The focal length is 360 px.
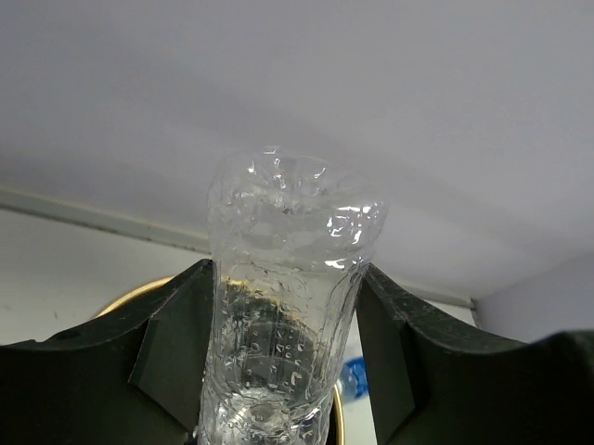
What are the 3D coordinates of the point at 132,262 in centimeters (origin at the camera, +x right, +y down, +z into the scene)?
(-25.2, 5.3, 54.4)

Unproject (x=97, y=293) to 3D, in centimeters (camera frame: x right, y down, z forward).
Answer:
(-27.7, 9.0, 49.5)

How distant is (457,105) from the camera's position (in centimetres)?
45.3

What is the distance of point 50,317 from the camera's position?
450mm

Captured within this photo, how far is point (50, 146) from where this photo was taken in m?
0.452

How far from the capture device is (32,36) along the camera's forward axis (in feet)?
1.129

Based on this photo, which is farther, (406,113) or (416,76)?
(406,113)

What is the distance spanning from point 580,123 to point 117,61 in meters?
0.589

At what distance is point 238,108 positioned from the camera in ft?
1.410

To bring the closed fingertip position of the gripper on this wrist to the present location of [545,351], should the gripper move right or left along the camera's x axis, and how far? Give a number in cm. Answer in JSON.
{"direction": "right", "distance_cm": 2.8}

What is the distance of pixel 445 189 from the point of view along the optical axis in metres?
0.590

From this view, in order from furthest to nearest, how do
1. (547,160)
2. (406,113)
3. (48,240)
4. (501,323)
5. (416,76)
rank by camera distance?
(501,323), (547,160), (48,240), (406,113), (416,76)

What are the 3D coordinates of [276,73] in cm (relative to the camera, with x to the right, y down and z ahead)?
(-2.6, -16.9, 39.7)

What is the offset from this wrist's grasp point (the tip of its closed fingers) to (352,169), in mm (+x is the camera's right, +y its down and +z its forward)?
(83, -102, 381)

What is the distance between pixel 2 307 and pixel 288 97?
422 millimetres

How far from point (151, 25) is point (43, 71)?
5.20 inches

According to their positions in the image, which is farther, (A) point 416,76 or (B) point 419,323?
(A) point 416,76

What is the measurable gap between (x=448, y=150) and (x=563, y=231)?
0.406m

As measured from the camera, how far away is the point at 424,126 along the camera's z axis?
1.564ft

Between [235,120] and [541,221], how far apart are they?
0.610m

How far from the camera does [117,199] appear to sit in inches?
21.54

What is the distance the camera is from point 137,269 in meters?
0.543

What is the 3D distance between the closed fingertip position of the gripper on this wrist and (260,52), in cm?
30.4

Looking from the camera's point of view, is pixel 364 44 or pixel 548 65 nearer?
pixel 364 44

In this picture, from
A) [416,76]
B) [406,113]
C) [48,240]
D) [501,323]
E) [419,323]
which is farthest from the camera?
[501,323]

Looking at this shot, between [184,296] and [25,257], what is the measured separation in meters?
0.490

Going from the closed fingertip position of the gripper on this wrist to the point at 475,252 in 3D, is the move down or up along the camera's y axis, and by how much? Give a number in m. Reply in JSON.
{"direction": "down", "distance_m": 0.038}
